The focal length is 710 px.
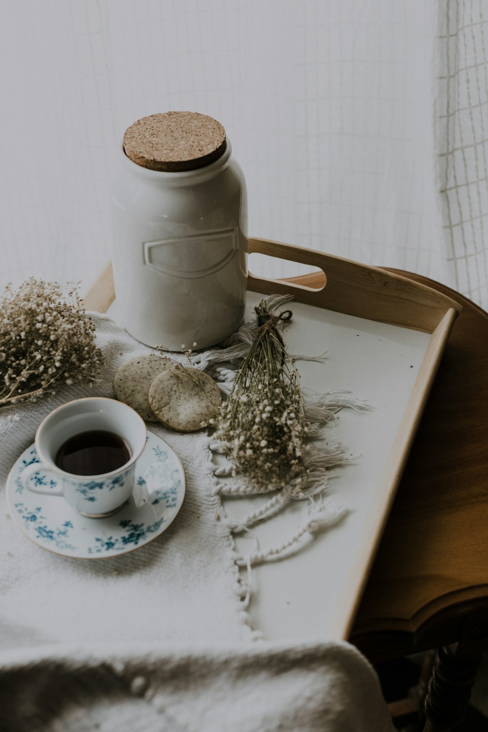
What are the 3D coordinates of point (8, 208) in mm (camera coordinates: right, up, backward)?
(-505, 339, -1531)

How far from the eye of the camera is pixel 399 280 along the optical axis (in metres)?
1.03

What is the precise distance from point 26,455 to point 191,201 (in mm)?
349

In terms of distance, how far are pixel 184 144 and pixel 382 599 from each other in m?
0.56

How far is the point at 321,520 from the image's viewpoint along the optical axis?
0.77m

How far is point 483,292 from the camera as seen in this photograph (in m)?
1.73

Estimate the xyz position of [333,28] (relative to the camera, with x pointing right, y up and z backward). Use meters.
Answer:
(0.17, 0.65, -1.37)

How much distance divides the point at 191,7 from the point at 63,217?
54 cm

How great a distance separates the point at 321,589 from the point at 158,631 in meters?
0.17

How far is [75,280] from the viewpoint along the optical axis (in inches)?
68.2

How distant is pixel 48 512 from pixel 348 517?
1.06 ft

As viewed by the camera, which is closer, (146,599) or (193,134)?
(146,599)

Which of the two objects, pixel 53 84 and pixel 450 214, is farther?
pixel 450 214

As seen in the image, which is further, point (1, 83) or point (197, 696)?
point (1, 83)

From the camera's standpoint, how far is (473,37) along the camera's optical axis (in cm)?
138

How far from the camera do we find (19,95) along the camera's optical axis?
139 cm

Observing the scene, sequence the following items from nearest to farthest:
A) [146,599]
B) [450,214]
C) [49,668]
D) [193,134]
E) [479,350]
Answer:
[49,668] < [146,599] < [193,134] < [479,350] < [450,214]

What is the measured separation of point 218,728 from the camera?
580mm

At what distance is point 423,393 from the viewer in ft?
2.95

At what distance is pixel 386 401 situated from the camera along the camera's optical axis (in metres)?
0.93

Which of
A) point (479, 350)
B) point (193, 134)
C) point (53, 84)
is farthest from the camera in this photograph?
point (53, 84)

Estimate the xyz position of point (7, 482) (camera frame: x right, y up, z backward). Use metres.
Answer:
(-0.26, -0.13, -0.78)

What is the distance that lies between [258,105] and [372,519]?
0.98 meters
